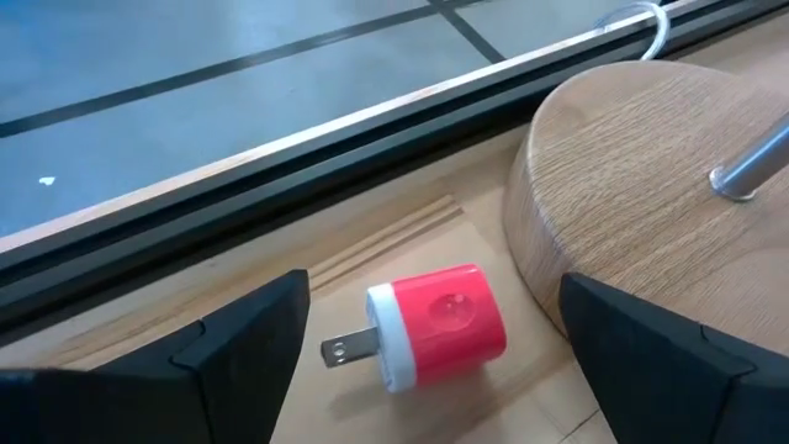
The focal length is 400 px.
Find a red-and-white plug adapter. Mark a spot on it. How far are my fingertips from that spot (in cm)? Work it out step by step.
Where the fingertips would meet: pixel (434, 294), depth ≈ 11.0 cm
Red-and-white plug adapter: pixel (434, 334), depth ≈ 10.6 cm
Forward = object depth - fingertip depth = 10.6 - 11.0 = -0.4 cm
Right of the fingertips ≈ 0.0 cm
Down from the fingertips ≈ 1.0 cm
Distance = sqrt(forward^2 + right^2 + down^2) = sqrt((-0.4)^2 + 0.0^2 + 1.0^2) = 1.1 cm
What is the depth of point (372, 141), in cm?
16.1
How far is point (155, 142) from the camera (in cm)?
110.6
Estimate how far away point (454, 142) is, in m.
0.18
